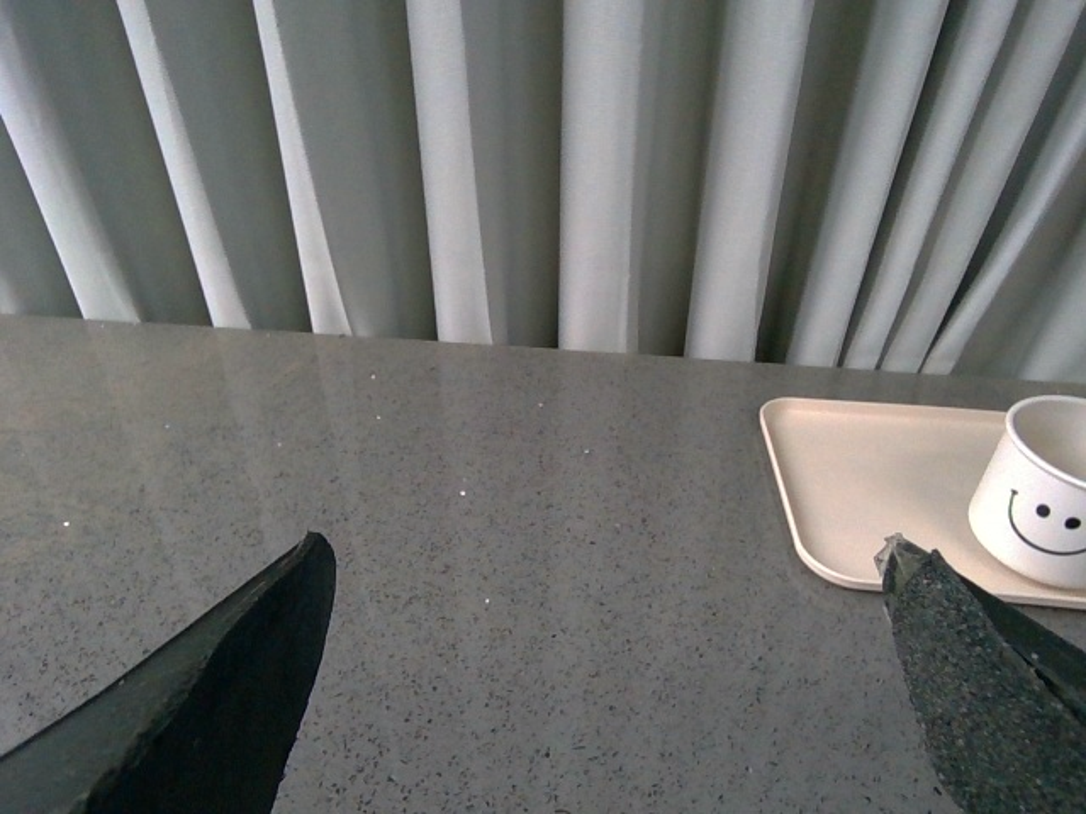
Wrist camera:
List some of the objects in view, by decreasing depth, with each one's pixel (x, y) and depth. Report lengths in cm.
beige tray: [850, 475], 51.7 cm
white smiley face mug: [1027, 509], 40.1 cm

